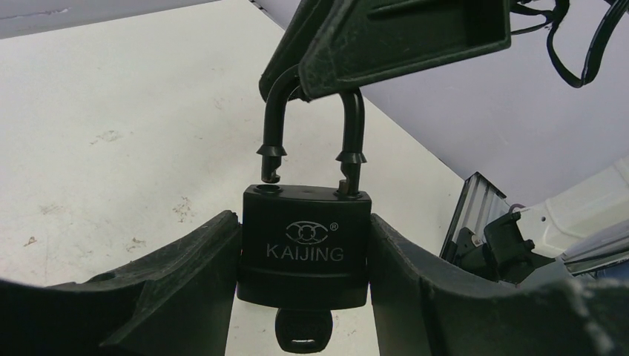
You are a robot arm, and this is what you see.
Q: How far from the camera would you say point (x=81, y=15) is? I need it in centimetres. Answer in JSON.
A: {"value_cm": 52.0}
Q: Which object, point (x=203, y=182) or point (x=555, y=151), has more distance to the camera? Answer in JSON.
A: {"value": "point (x=555, y=151)"}
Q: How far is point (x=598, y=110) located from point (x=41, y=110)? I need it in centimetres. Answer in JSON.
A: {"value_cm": 89.8}
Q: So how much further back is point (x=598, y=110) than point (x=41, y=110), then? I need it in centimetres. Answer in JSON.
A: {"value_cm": 18.7}
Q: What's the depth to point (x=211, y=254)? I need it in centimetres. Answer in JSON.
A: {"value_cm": 10.4}
